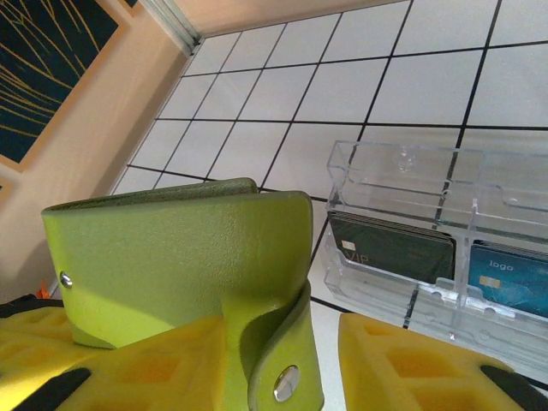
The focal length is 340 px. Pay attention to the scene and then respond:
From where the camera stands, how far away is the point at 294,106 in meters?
0.447

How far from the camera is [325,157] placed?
38.2 cm

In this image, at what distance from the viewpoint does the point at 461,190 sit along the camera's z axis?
0.293 metres

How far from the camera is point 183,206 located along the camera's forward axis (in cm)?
8.7

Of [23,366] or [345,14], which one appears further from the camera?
[345,14]

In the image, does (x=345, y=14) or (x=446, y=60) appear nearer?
(x=446, y=60)

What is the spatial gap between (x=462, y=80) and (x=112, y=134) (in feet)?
1.911

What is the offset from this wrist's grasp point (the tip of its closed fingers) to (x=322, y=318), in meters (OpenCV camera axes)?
(0.041, 0.063, 0.208)

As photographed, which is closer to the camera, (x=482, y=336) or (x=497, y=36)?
(x=482, y=336)

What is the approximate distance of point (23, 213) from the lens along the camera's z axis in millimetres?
552

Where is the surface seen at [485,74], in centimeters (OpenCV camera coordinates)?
(21.0, -13.3, 33.2)

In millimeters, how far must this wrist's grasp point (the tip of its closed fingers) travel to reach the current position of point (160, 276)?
37

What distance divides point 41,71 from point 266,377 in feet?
2.106

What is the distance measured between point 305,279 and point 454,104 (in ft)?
1.044

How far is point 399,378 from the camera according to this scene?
2.33 inches

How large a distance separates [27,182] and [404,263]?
1.936ft

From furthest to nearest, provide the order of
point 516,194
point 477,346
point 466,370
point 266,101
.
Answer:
1. point 266,101
2. point 516,194
3. point 477,346
4. point 466,370

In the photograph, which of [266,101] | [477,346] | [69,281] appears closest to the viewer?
[69,281]

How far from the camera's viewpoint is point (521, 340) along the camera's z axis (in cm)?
22.7

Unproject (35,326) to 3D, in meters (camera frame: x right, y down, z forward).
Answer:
(-0.090, 0.044, 0.126)

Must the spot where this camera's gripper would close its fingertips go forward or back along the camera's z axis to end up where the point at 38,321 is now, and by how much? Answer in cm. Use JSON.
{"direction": "forward", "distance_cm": 3.8}

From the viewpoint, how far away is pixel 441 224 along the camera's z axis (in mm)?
288

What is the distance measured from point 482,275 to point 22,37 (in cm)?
67.2

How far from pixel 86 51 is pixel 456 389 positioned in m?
0.709

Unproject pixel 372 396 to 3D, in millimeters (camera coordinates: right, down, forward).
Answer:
(19, 36, 64)

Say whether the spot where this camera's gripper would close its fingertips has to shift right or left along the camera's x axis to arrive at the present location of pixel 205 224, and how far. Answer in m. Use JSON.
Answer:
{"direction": "left", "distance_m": 0.020}

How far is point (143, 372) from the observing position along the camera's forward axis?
7.1 cm
